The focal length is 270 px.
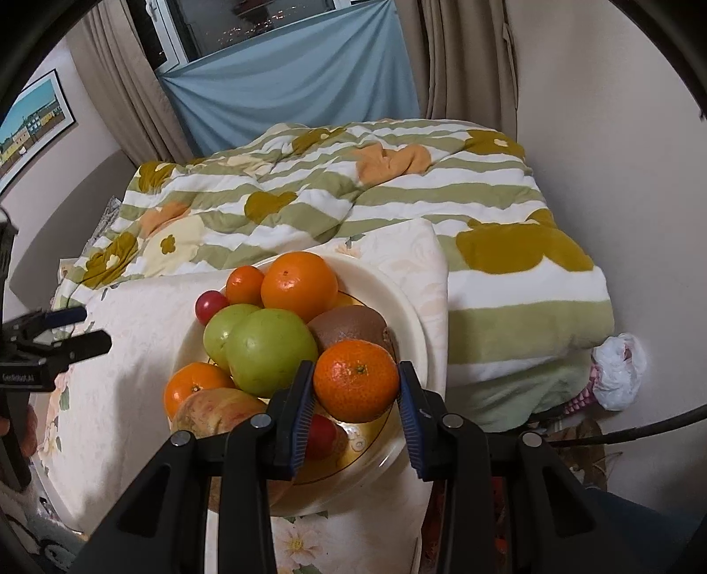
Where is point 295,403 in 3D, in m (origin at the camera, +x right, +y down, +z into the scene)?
(-0.020, 0.034, 0.084)

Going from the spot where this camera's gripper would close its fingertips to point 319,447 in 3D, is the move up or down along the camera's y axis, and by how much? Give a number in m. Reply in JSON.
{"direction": "down", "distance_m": 0.048}

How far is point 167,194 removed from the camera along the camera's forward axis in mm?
787

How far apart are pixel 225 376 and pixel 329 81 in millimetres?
1408

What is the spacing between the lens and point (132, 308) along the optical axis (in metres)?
0.31

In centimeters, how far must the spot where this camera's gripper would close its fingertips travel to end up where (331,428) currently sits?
4.7

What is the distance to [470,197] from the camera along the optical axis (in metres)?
0.55

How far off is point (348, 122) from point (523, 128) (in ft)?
2.82

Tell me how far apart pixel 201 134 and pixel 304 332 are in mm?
1737

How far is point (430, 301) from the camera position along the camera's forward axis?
201 millimetres

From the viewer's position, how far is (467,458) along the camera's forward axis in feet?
0.19

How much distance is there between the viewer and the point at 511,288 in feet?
1.06

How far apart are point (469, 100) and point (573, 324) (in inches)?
44.81

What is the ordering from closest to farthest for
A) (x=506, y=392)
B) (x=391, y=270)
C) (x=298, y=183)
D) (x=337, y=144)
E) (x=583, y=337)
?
(x=391, y=270)
(x=583, y=337)
(x=506, y=392)
(x=298, y=183)
(x=337, y=144)

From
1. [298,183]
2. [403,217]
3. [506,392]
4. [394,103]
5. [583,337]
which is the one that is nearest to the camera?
[583,337]

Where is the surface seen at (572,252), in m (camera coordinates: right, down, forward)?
(0.318, -0.073, 0.295)

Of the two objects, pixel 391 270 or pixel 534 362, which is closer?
pixel 391 270

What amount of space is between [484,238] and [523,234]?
2.53 inches

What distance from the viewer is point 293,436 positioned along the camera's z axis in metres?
0.07

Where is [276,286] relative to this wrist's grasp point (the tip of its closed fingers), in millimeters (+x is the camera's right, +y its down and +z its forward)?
(-57, -48, 61)

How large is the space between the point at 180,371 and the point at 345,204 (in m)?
0.55

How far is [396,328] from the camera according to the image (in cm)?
17.9

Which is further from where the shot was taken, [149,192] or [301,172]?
[149,192]

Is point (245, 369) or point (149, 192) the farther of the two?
point (149, 192)

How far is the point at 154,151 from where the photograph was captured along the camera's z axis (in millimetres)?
1082

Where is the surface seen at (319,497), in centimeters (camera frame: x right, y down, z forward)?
(-1.9, 10.7, 12.0)

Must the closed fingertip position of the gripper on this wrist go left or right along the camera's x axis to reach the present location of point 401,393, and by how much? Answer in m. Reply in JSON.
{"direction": "right", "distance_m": 0.018}
